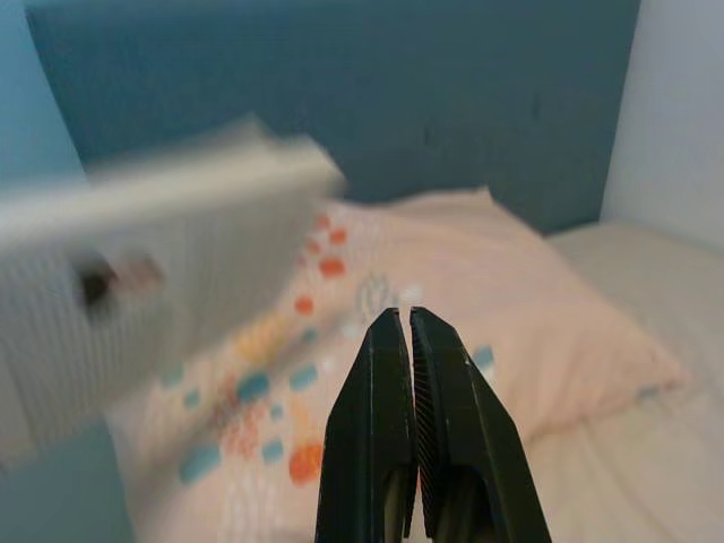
The depth of the spot at pixel <619, 170> exceeds that of the spot at pixel <554, 404> by seventeen inches.
From the camera's viewpoint, the closer of the spot at pixel <393, 456> and the spot at pixel <301, 436> is the spot at pixel <393, 456>.
The distance from the camera to the spot at pixel <652, 393> is twenty-two inches.
The spot at pixel <522, 148> sits thirty-one inches from the camera.
Judging by eye, the spot at pixel <593, 123> is thirty-four inches from the camera.
